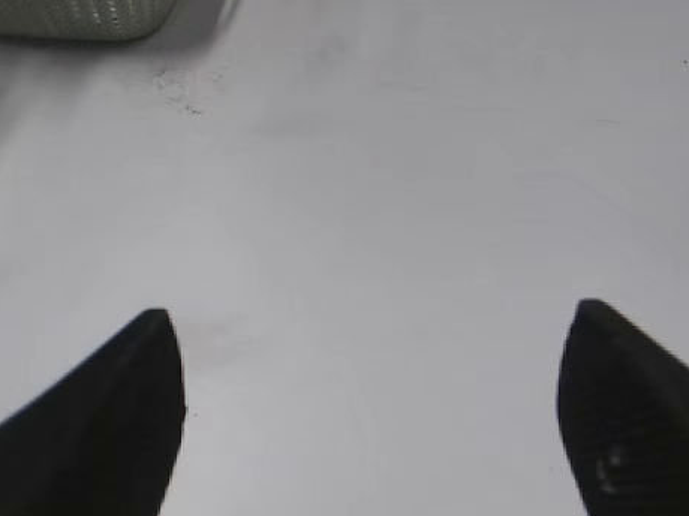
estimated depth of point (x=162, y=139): 0.435 metres
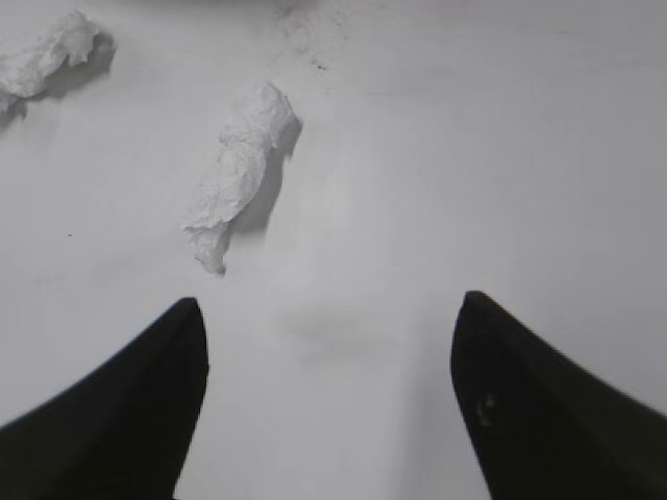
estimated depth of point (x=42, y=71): 0.330 metres
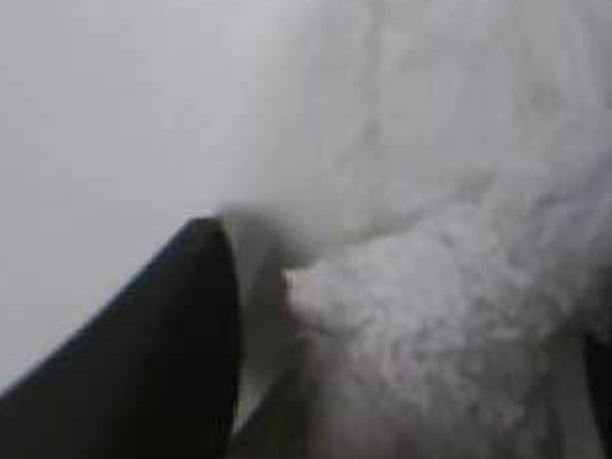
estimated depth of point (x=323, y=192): 0.115 metres
